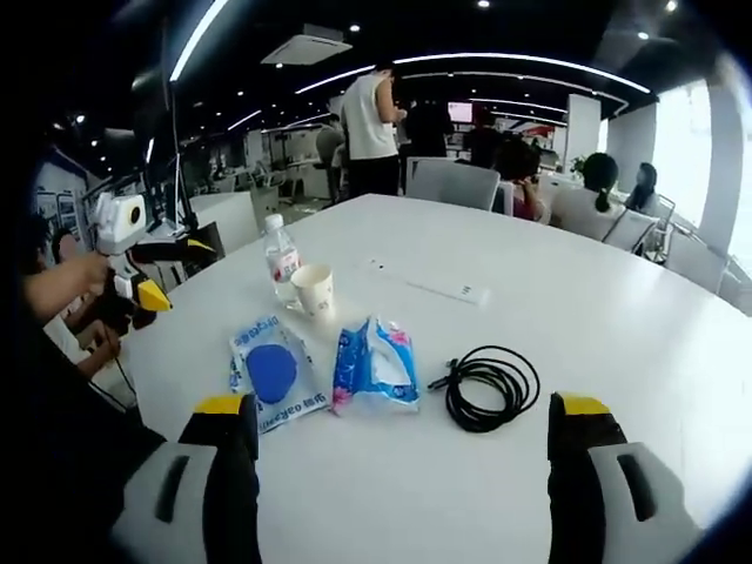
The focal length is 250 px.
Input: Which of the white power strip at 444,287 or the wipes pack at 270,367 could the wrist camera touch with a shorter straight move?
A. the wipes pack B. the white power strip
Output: A
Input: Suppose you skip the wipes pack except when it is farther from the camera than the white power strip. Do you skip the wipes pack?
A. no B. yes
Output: B
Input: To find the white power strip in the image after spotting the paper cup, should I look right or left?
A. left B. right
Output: B
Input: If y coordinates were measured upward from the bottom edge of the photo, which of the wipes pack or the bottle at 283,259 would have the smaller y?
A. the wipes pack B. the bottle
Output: A
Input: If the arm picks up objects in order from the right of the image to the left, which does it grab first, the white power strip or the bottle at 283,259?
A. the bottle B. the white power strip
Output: B
